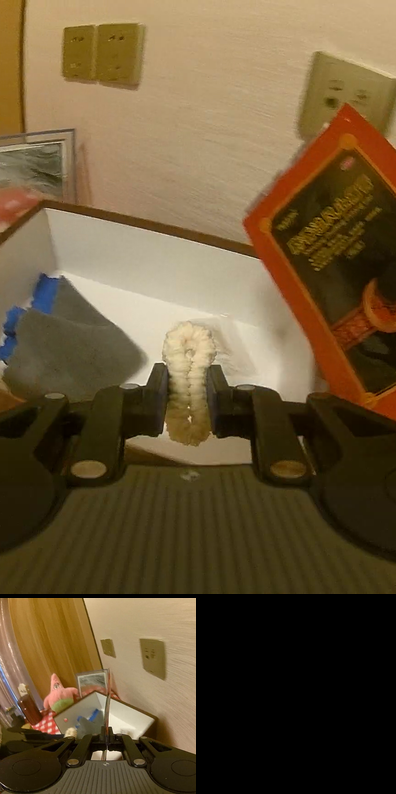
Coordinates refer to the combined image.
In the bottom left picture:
real distance point (168,619) to the brown bottle seen at (29,709): 0.786 m
the brown bottle seen at (29,709) distance to camera: 0.635 m
3D distance between point (16,693) and point (185,728): 1.988 m
point (176,627) depth: 0.129 m
distance point (186,714) to point (90,714): 0.466 m
which nearer point (168,619) or point (186,714): point (168,619)
point (16,693)-point (90,714) closer to camera: point (90,714)
distant one of point (177,640), point (185,728): point (185,728)
